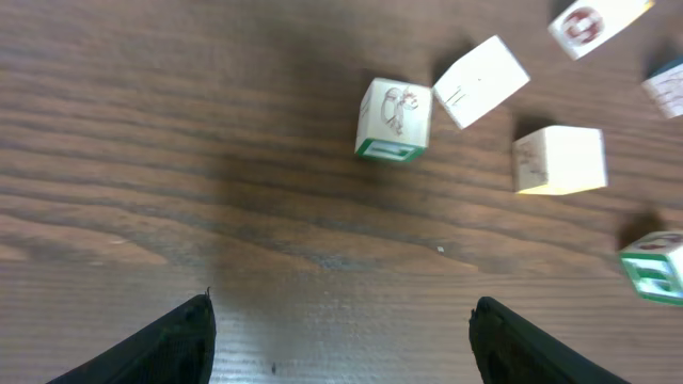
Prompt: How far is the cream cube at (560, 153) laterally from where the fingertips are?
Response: right: 4 inches

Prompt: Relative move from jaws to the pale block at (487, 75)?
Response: right: 3 inches, up: 2 inches, forward: 5 inches

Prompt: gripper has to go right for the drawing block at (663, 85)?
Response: yes

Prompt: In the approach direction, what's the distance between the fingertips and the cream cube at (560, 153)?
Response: ~4 inches

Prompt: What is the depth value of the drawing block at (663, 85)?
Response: ~9 inches

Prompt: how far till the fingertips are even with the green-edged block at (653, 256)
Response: ~3 inches

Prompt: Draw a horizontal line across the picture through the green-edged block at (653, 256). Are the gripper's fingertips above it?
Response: no

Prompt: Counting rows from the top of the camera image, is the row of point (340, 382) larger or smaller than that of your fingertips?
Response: larger

